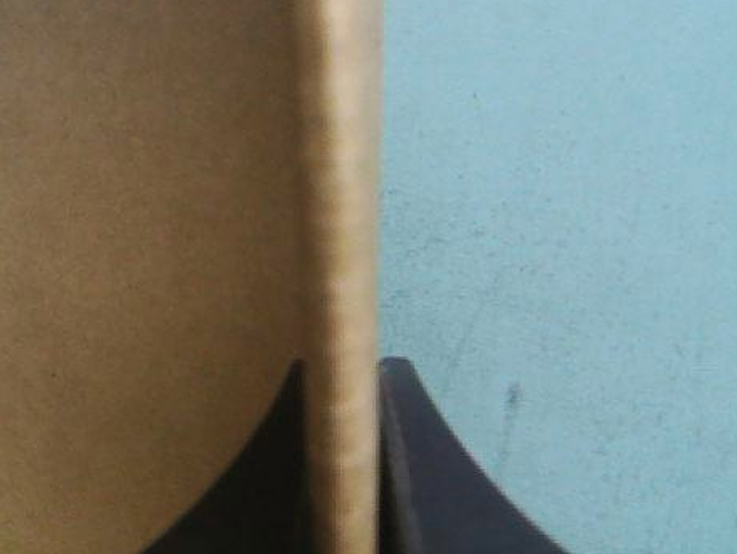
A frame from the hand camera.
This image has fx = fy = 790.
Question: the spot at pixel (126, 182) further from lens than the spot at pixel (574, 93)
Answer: No.

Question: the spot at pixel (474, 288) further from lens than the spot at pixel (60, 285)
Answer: Yes.

